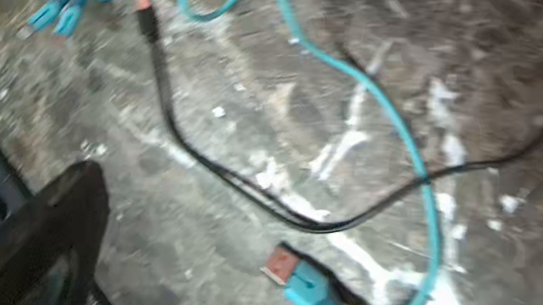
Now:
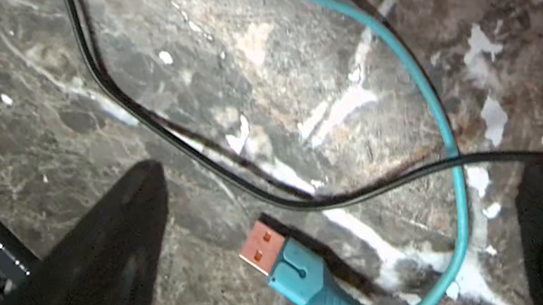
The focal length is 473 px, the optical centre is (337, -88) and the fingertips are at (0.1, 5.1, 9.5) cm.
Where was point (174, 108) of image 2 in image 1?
[220, 152]
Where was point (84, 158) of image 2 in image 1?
[151, 196]
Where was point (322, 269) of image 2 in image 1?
[326, 285]
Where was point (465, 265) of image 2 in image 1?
[440, 285]
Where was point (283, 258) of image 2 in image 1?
[296, 272]
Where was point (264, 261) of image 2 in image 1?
[281, 275]
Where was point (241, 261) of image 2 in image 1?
[264, 286]
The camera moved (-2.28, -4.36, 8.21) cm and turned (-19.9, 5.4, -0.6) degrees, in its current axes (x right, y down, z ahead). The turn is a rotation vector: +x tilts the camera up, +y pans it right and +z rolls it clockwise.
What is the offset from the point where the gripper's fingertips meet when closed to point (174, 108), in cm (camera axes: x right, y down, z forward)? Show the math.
Match in image 1: (220, 152)
Lens distortion: small
With the camera's turn undone = (220, 152) rotated by (19.9, -5.4, 0.6) degrees = (184, -28)
Shift in y = -28 - 108 = -136 px
Pixels from centre = -28 - (-88) = 60 px
Depth = (focal length × move down - pixels from centre × move ahead) / shift = (473 × (-4.36) - 60 × 8.21) / (-136) = (-2062.28 - 492.6) / (-136) = -2554.88 / (-136) = 18.8 cm
Right of the camera ≈ -6.5 cm
Down from the camera ≈ 7.3 cm
From the fingertips = (right, down, depth) - fingertips = (-6.5, 7.3, 18.8) - (0.1, 5.1, 9.5) = (-6.6, 2.2, 9.3) cm
Between the fingers? no
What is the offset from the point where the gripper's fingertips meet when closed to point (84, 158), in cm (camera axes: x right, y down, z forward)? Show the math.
Match in image 1: (151, 196)
Lens distortion: small
With the camera's turn undone = (151, 196) rotated by (19.9, -5.4, 0.6) degrees = (123, 9)
Shift in y = 9 - 158 = -149 px
Pixels from centre = 9 - (-88) = 97 px
Depth = (focal length × move down - pixels from centre × move ahead) / shift = (473 × (-4.36) - 97 × 8.21) / (-149) = (-2062.28 - 796.37) / (-149) = -2858.65 / (-149) = 19.2 cm
Right of the camera ≈ -10.3 cm
Down from the camera ≈ 9.3 cm
From the fingertips = (right, down, depth) - fingertips = (-10.3, 9.3, 19.2) - (0.1, 5.1, 9.5) = (-10.4, 4.2, 9.7) cm
Between the fingers? no
